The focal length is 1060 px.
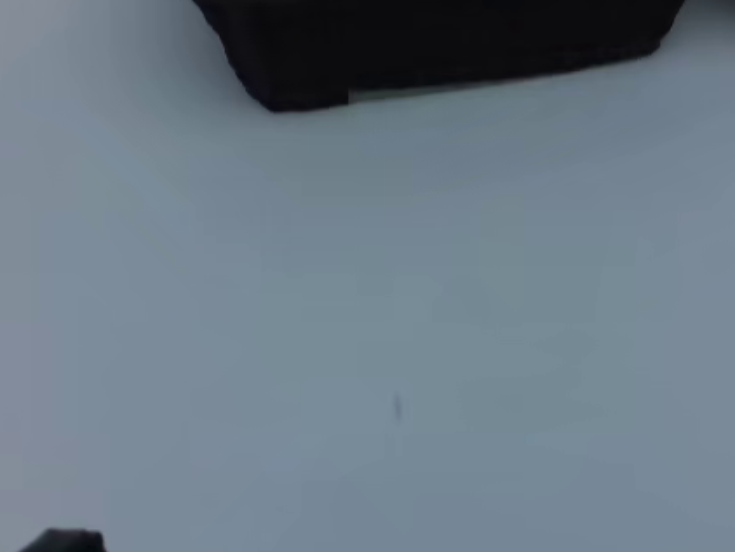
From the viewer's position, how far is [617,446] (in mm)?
450

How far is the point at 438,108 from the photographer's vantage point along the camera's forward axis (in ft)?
1.92

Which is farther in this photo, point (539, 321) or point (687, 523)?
point (539, 321)

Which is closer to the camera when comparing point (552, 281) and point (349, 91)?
point (552, 281)

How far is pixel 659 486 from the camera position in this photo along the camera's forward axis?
43.7 cm

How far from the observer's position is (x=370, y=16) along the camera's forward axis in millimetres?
537

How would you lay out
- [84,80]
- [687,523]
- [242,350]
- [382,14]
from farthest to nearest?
1. [84,80]
2. [382,14]
3. [242,350]
4. [687,523]

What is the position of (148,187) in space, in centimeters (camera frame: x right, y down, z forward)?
(-11.3, -4.6, 55.4)

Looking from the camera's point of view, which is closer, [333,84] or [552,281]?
[552,281]

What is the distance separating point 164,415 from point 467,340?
0.14m

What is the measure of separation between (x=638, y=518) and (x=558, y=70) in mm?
274

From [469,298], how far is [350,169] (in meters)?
0.10

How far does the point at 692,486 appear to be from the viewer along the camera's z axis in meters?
0.44

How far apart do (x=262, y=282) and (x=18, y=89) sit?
0.20 m

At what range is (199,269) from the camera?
51.9cm

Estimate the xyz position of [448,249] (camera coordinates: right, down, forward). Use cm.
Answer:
(4.0, -1.3, 52.1)

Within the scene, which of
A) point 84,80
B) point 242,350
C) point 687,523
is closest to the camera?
point 687,523

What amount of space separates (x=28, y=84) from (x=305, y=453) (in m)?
0.29

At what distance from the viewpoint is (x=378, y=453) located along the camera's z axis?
0.45m

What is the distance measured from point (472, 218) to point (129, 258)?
0.17 metres

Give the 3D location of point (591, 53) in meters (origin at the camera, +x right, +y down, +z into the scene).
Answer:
(0.125, -0.124, 0.590)

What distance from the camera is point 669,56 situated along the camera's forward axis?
0.60 m

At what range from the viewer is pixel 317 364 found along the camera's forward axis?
1.581 ft
